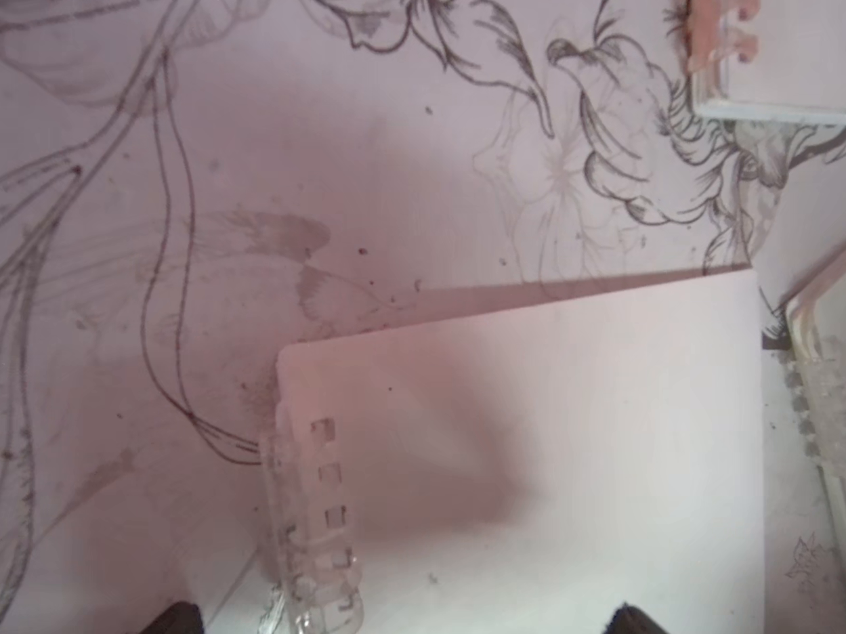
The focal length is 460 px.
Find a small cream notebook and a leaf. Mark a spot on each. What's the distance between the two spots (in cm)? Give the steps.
Small cream notebook: at (545, 439), depth ≈ 12.6 cm
Leaf: at (481, 53), depth ≈ 10.7 cm
Offset across the image ≈ 9.0 cm
Depth offset = 12.6 − 10.7 = 1.9 cm
Distance = √(offset across the image² + depth offset²) = √(9.0² + 1.9²) = 9.2 cm
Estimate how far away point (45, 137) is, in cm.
8.2
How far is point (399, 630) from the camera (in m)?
0.117
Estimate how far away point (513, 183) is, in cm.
11.4
